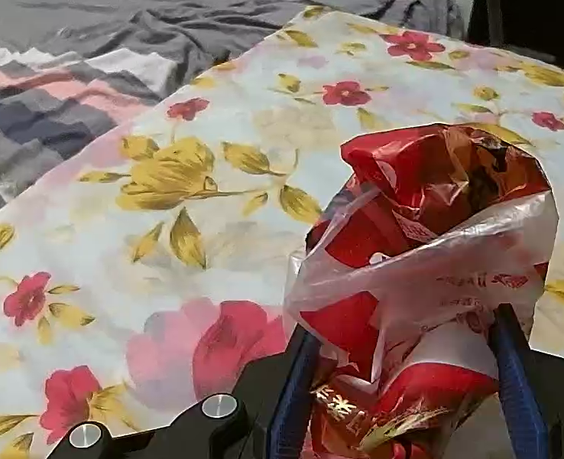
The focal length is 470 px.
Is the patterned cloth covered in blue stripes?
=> No, it has a floral print with red, pink and yellow flowers.
How much greater is the camera distance to the point at (108,9) than to the crumpled red-and-white plastic wrapper at (426,269)? Use a full sentence.
=> Depth-wise, the point at (108,9) exceeds the crumpled red-and-white plastic wrapper at (426,269) by 33.4 inches.
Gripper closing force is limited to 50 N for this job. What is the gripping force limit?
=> 50 N
camera to the spot at (26,363) distance pls
Use a full sentence.
=> From the viewpoint of this photo, the spot at (26,363) is 7.0 inches away.
How much larger is the depth of the spot at (141,234) than that of the floral tablecloth at (108,300)? Use a full sentence.
=> The depth of the spot at (141,234) exceeds that of the floral tablecloth at (108,300) by 1.3 inches.
Compare the spot at (413,295) with the spot at (312,78): which one is closer to the camera? Use a full sentence.
=> Between the spot at (312,78) and the spot at (413,295), the nearer to the camera turns out to be the spot at (413,295).
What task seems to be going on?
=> Picking up a crumpled wrapper
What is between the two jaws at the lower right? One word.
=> Wrapper
